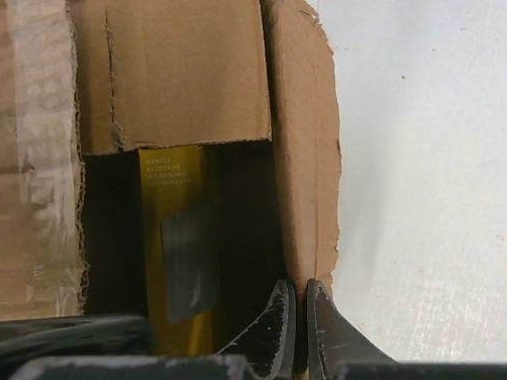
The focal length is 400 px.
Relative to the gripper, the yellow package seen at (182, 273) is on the left.
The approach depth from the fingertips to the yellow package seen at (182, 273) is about 0.051 metres.
